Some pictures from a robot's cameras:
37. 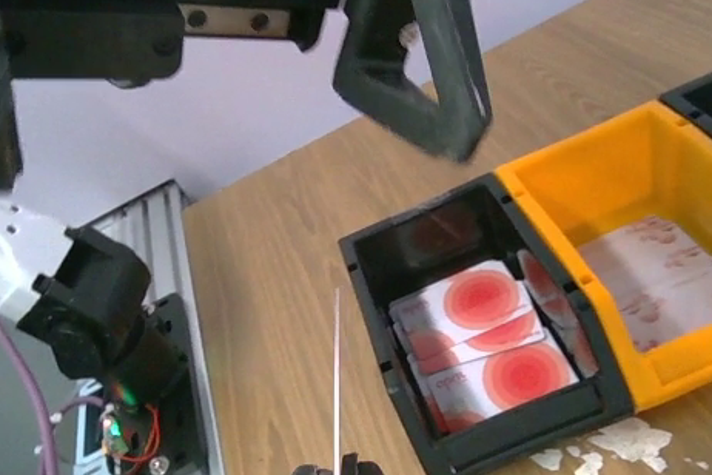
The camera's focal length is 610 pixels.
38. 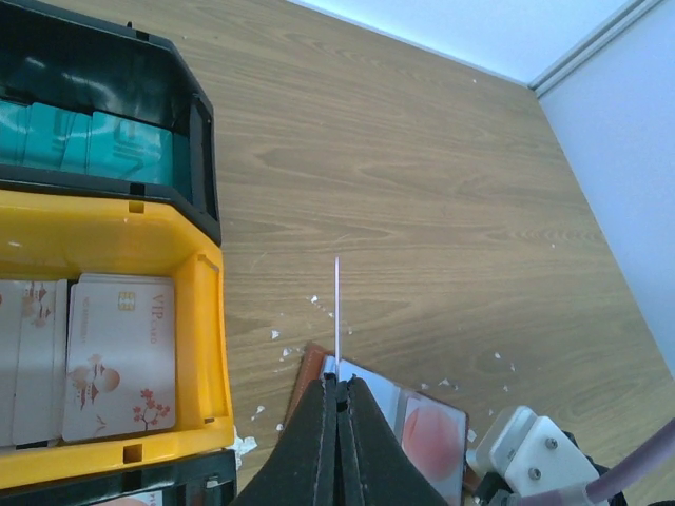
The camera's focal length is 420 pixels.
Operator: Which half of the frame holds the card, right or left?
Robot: left
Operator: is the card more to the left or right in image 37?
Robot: right
